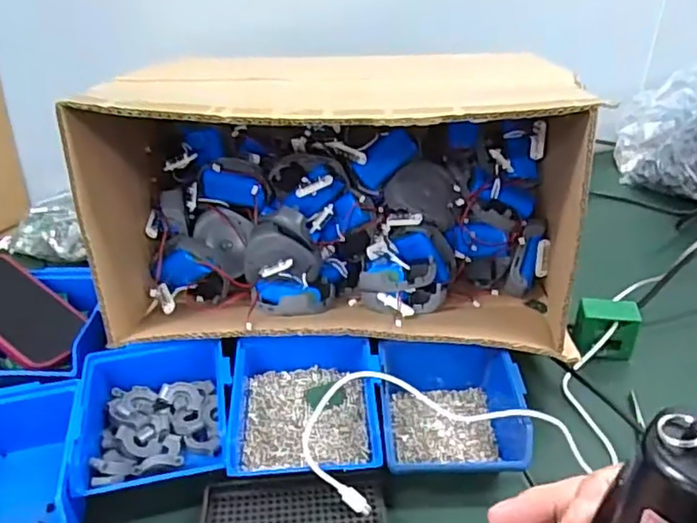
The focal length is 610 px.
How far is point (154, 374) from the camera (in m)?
0.482
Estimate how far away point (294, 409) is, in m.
0.481
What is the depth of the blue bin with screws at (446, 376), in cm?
50.9
